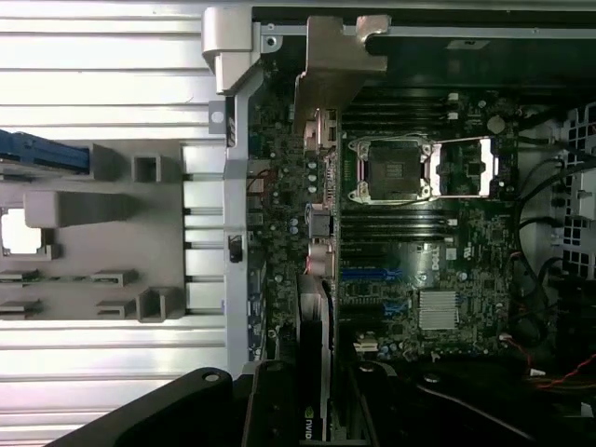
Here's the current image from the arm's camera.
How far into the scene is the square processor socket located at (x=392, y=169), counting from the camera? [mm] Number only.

410

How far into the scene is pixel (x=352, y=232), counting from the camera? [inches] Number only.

16.3

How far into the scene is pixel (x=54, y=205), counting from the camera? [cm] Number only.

28.1

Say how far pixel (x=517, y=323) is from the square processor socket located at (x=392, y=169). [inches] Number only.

9.2

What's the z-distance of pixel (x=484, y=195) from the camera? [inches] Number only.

14.5

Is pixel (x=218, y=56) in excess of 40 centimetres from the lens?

No

